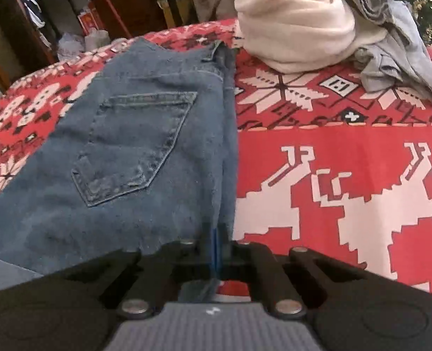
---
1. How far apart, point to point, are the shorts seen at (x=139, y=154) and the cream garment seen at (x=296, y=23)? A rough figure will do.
about 21 centimeters
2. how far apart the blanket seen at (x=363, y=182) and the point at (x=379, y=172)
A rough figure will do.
about 2 centimeters
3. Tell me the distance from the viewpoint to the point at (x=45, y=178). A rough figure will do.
about 24 centimeters
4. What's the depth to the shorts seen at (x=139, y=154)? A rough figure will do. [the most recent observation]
about 22 centimeters
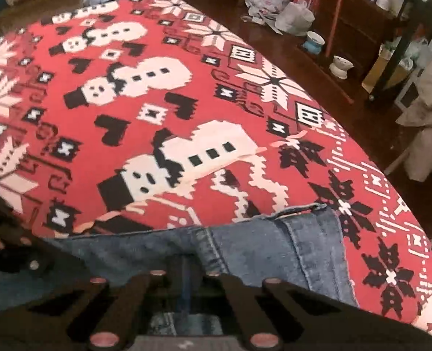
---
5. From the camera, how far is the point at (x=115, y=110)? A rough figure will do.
about 25 centimeters
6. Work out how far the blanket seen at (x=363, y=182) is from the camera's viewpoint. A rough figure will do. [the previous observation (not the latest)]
about 17 centimeters
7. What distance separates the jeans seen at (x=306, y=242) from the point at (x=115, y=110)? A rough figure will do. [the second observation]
about 21 centimeters
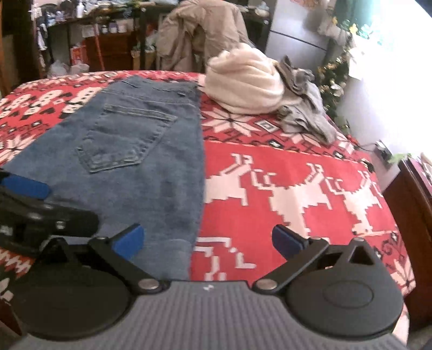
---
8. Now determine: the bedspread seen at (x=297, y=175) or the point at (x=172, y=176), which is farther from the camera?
the bedspread seen at (x=297, y=175)
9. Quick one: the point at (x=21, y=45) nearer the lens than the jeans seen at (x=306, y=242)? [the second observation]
no
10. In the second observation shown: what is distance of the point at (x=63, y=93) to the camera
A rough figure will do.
about 26 centimeters
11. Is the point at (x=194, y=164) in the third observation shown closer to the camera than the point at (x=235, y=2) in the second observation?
yes
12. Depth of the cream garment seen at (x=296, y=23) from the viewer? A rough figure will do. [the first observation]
about 23 centimeters
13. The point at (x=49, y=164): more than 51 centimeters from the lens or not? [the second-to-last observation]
no
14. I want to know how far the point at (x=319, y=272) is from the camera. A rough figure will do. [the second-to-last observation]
about 16 centimeters
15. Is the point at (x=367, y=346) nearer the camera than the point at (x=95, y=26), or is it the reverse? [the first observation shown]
the point at (x=367, y=346)
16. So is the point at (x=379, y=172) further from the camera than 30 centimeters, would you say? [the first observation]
no
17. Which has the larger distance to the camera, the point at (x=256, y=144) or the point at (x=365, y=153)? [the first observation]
the point at (x=256, y=144)
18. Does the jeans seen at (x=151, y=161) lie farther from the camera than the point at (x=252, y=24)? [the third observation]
no
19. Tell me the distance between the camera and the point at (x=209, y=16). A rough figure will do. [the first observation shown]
about 104 centimeters
